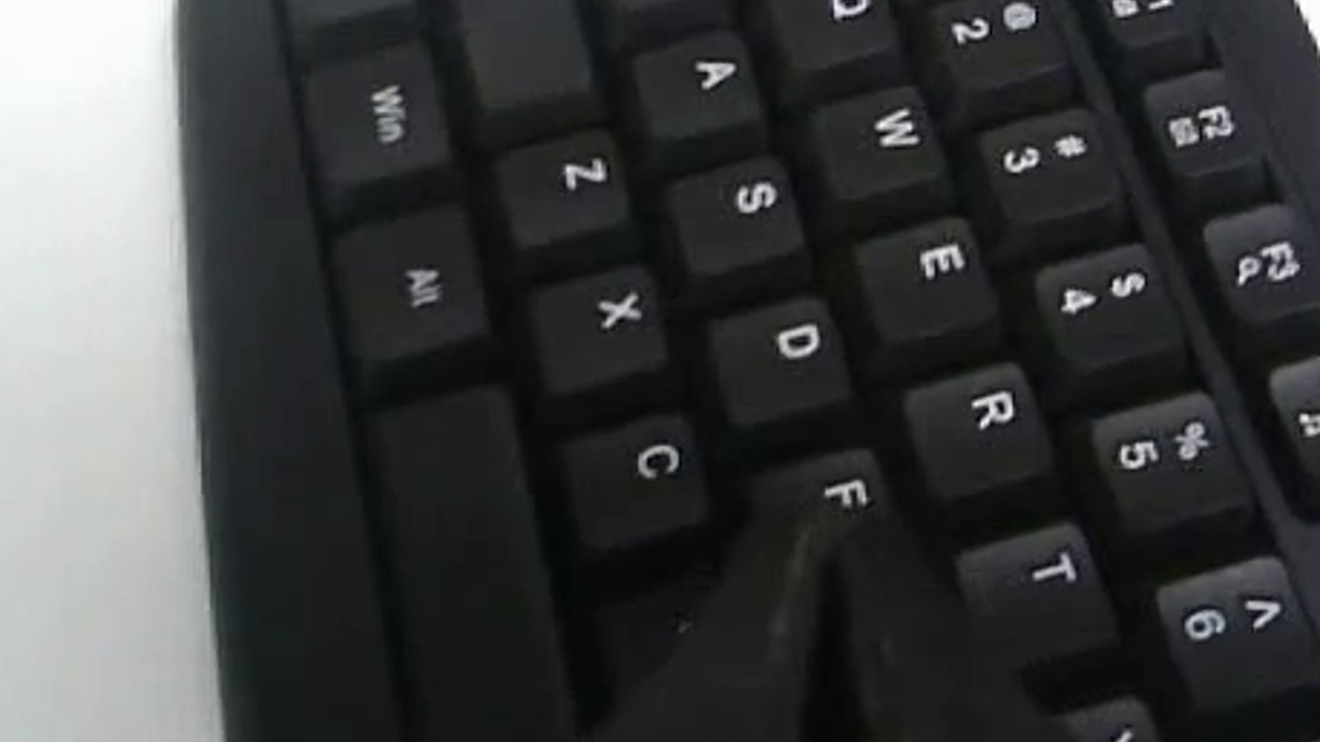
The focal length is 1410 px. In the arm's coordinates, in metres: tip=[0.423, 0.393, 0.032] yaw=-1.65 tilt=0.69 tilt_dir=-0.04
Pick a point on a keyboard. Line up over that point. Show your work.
Keyboard: pixel (852, 127)
Spot straight below the gripper: (826, 712)
Offset right in the image ≈ 0.003 m
Offset up in the image ≈ 0.066 m
Image right, in the arm's axes = (cos(yaw), sin(yaw)) = (cos(-1.65), sin(-1.65)) = (-0.079, -0.997)
Image up, in the arm's axes = (-sin(yaw), cos(yaw)) = (0.997, -0.079)
Move = offset right * image right + offset up * image up = 0.003 * (-0.079, -0.997) + 0.066 * (0.997, -0.079) = (0.066, -0.008) m
New position = tip + move = (0.423, 0.393) + (0.066, -0.008) = (0.489, 0.385) m
Length of the move = sqrt(0.066^2 + (-0.008)^2) = 0.066 m
Lined up already (within 0.02 m)? 0.066 >= 0.02, so no
